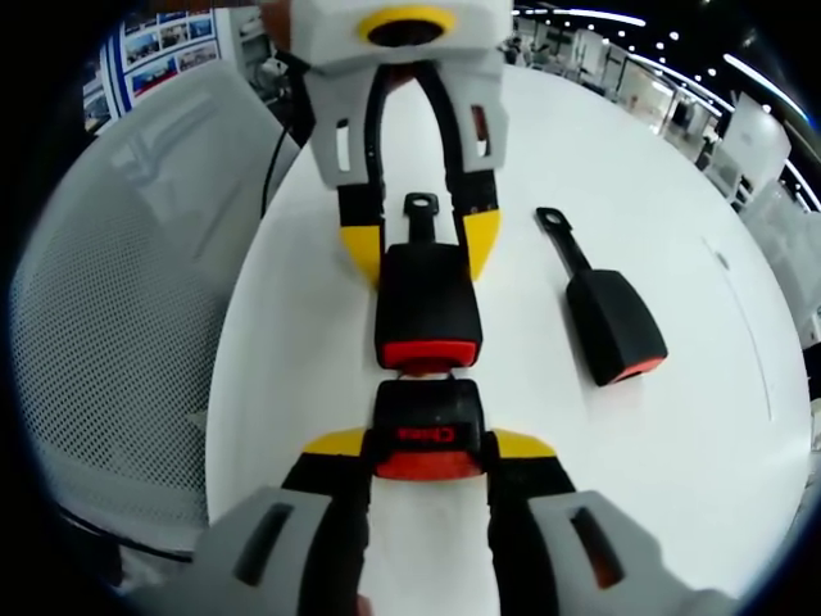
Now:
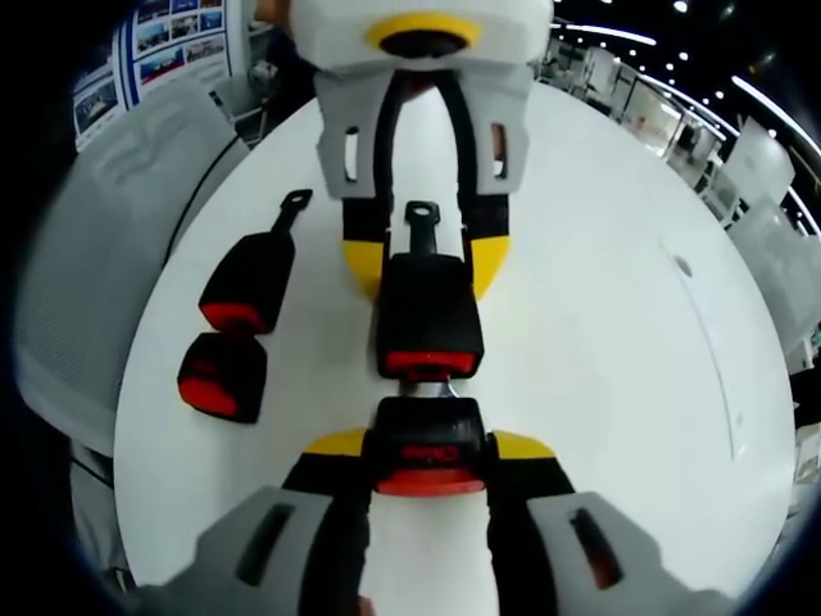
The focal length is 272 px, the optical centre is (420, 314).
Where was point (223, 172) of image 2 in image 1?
[276, 170]
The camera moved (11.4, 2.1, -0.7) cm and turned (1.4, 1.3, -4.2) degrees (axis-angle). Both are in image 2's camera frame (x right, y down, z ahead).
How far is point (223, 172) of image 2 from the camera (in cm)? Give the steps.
Same point in image 1: (276, 170)
Lens distortion: too large to triangulate
Depth ≈ 27.7 cm
